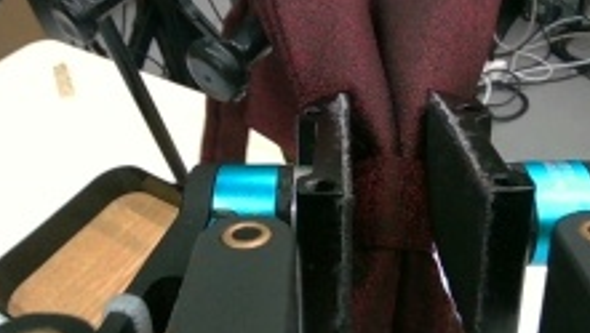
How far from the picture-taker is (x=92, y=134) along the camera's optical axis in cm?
42.2

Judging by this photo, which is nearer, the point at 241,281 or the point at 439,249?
the point at 241,281

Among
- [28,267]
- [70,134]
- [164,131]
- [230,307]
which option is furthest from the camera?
[70,134]

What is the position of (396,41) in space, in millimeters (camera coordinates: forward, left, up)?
(124, -22, 28)

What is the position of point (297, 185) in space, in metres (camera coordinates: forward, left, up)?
(0.080, -0.001, -0.002)

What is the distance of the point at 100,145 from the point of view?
41.1 cm

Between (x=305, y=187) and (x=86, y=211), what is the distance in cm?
28.5

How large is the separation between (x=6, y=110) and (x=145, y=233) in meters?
0.221

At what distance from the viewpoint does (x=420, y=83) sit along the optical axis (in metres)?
0.116

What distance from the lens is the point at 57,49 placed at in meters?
0.565

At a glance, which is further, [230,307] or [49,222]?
[49,222]

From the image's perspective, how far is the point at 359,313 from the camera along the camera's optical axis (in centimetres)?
9.7

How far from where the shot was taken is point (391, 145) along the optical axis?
112 mm

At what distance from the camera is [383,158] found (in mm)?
110

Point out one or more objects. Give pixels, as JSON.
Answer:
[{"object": "dark red tie", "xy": [364, 14]}]

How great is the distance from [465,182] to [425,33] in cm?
4.9

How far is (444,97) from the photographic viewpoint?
0.363ft
